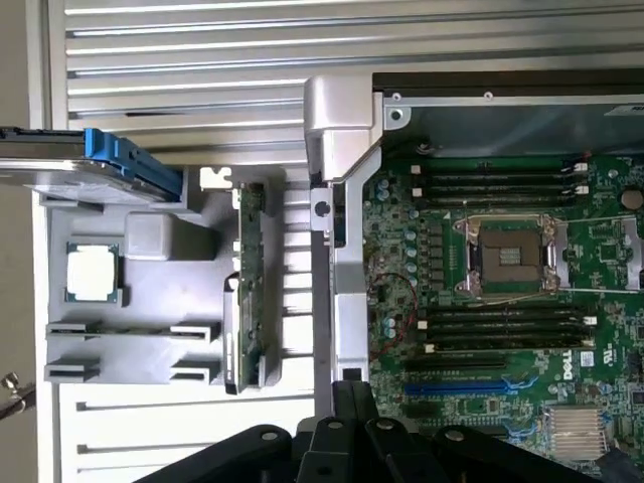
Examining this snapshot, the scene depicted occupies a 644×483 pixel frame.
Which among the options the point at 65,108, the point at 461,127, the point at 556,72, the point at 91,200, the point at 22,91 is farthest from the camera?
the point at 22,91

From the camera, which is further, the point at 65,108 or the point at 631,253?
the point at 65,108

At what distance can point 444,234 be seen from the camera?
0.359 metres

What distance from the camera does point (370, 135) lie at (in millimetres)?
213

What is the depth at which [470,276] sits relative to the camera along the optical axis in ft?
1.163

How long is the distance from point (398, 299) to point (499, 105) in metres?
0.192

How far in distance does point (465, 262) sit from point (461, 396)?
0.398 feet

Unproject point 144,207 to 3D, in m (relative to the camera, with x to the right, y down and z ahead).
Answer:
(-0.164, -0.036, 0.366)

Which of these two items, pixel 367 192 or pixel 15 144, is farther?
pixel 367 192

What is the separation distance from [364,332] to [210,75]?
0.304 meters

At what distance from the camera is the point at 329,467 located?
0.080 meters

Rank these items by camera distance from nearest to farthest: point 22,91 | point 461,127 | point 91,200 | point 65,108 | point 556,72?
point 556,72 < point 461,127 < point 91,200 < point 65,108 < point 22,91

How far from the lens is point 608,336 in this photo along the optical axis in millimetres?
355

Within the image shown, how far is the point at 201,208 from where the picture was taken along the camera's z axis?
368 millimetres

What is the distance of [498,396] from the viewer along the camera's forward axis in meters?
0.353

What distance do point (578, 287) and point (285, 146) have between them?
30.1cm

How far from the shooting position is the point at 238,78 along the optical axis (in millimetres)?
383

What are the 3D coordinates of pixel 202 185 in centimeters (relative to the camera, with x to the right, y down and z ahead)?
(-7.4, -3.8, 24.7)

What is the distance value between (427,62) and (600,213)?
21.5cm

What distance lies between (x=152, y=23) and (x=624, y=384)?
55.8 centimetres

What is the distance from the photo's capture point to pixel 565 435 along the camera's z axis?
35.0 centimetres

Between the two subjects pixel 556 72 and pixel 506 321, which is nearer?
pixel 556 72

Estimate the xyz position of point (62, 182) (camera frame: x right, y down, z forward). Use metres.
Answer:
(-0.171, -0.042, 0.259)
